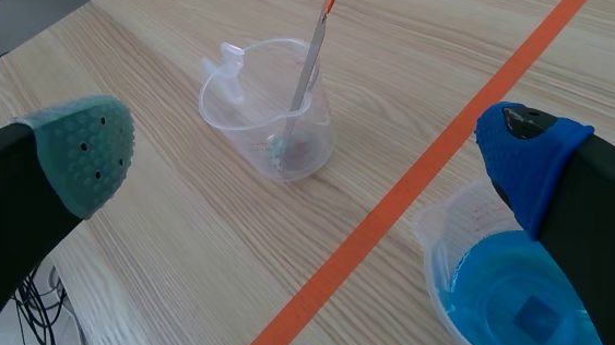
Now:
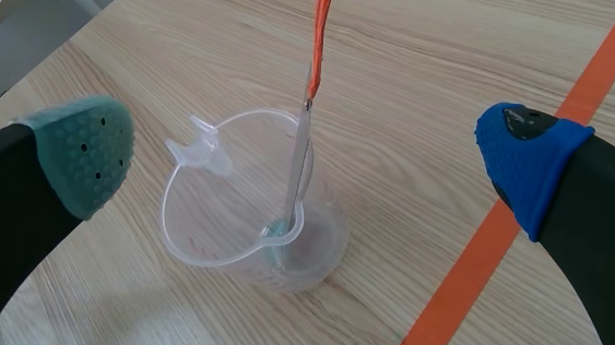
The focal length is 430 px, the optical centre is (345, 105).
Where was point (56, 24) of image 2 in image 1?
out of view
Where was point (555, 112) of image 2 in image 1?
[497, 71]
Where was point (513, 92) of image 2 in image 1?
[468, 56]
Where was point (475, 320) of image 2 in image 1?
[423, 199]
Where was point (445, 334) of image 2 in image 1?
[400, 208]
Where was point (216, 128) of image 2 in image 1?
[244, 50]
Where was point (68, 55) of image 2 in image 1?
[89, 13]
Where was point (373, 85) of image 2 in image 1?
[361, 47]
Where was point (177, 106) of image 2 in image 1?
[194, 56]
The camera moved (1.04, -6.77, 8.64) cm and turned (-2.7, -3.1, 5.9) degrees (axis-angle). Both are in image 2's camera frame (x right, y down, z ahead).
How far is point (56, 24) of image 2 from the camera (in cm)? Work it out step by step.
Match in image 1: out of view, so can't triangulate
Estimated depth ≈ 116.7 cm
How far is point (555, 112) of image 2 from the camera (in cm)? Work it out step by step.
Match in image 1: (497, 71)
Lens distortion: small
Corrected for the turn = (497, 71) rotated by (2.7, 3.1, -5.9) degrees = (519, 33)
Disparity in y = 33 − 112 = -79 px
Pixels from centre = 33 − 105 = -72 px
Depth = (focal length × move down − pixels from centre × move ahead) / disparity = (430 × (-6.77) − (-72) × 8.64) / (-79) = (-2911.1 − (-622.08)) / (-79) = -2289.02 / (-79) = 29.0 cm
